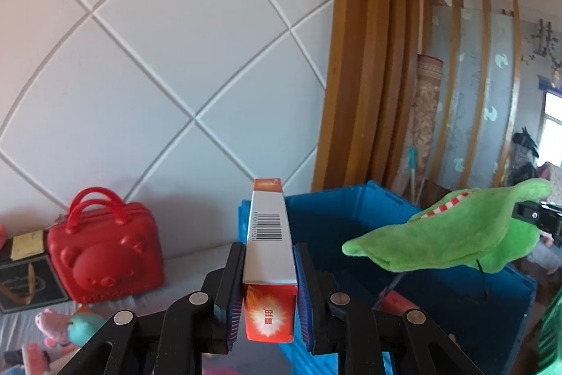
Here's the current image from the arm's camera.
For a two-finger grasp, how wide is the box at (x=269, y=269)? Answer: 2.2 centimetres
